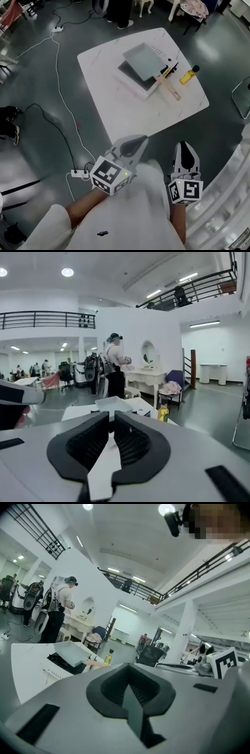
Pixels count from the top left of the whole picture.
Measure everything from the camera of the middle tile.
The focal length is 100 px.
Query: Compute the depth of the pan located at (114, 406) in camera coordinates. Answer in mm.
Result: 618 mm
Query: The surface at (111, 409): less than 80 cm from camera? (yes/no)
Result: Yes
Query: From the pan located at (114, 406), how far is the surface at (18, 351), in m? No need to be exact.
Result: 8.07 m
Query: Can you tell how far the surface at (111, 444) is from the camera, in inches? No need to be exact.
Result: 17 in
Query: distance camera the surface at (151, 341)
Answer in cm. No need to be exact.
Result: 245 cm
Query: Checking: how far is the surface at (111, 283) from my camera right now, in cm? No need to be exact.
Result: 475 cm
